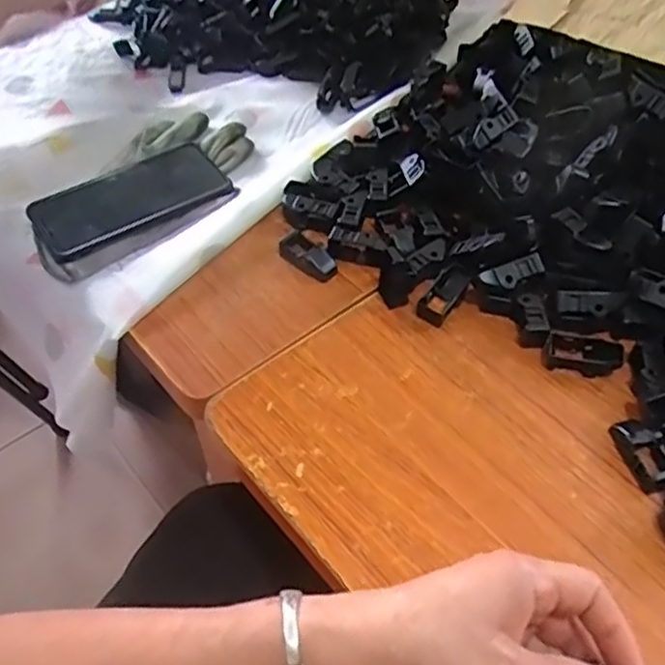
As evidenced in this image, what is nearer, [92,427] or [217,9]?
[92,427]

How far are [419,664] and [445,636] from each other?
0.052 feet

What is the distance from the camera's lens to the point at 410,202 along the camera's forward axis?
1.860ft

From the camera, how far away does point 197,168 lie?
0.60 m

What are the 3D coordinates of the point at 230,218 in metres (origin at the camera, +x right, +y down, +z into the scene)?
(-0.085, -0.095, 0.565)

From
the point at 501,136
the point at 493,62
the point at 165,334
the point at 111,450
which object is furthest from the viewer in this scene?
the point at 111,450

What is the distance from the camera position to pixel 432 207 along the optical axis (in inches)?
22.48

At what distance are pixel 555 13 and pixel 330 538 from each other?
0.49 meters

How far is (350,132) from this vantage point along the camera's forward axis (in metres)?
0.62

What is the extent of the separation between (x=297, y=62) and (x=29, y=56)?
29.6 centimetres

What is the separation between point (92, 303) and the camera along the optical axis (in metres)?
0.51

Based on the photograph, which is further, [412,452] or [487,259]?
[487,259]

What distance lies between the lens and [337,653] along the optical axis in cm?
28.6

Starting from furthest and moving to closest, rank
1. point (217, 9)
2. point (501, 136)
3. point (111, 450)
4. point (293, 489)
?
point (111, 450), point (217, 9), point (501, 136), point (293, 489)

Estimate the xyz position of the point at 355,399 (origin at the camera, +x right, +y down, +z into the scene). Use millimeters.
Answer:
(16, 46, 466)

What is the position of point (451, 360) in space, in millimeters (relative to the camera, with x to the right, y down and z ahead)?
(87, 20, 491)

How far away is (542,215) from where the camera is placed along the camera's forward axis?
1.693 ft

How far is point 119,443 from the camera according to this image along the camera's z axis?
110.2 centimetres

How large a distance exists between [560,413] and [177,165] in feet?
1.24

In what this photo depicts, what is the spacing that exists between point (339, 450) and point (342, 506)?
0.122 feet

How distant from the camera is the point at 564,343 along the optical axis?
48.7 cm

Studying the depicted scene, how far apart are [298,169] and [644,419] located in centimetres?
34.5

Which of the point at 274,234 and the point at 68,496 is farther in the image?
the point at 68,496
